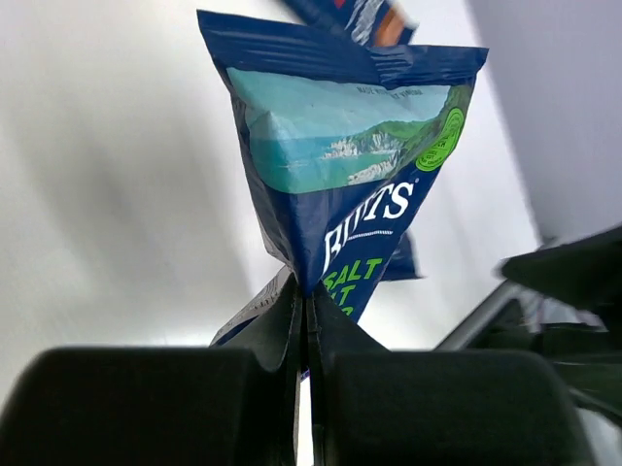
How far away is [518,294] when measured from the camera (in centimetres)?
56.8

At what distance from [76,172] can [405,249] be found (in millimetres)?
316

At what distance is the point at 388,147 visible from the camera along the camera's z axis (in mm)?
119

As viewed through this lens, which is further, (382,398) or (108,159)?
(108,159)

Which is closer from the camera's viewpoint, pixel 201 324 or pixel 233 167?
pixel 201 324

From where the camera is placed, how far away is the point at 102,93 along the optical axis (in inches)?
10.63

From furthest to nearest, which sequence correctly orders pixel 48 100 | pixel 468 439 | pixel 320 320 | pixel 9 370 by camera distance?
pixel 48 100 → pixel 9 370 → pixel 320 320 → pixel 468 439

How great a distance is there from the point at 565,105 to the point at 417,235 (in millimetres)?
376

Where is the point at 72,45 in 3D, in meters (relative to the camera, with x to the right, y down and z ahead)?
(-0.168, -0.134, 0.263)

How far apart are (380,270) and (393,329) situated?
0.26 meters

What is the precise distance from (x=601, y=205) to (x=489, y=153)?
0.713 ft

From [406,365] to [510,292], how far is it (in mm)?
602

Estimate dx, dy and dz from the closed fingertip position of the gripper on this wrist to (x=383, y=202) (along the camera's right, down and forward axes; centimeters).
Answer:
(3.0, -3.3, 0.1)

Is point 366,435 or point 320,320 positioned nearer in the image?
point 366,435

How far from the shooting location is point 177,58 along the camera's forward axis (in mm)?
307

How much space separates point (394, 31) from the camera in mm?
461

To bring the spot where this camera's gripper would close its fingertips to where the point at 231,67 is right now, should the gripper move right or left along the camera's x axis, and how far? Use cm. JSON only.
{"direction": "left", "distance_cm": 1.9}

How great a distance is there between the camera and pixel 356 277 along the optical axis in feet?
0.55

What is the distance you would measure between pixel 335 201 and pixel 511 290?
542 mm

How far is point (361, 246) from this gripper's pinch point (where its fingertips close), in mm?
28

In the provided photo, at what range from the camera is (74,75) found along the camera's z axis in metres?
0.26

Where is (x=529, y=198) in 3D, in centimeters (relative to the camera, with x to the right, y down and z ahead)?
(40.1, -7.0, 69.6)

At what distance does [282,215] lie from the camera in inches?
4.12

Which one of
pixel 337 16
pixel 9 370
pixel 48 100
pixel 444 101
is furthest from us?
pixel 337 16

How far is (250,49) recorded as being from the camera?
100 millimetres

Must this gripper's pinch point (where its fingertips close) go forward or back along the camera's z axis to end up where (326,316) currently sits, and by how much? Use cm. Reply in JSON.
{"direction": "back", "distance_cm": 5.0}

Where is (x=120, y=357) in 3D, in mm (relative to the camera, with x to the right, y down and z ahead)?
(-17, 11, 33)
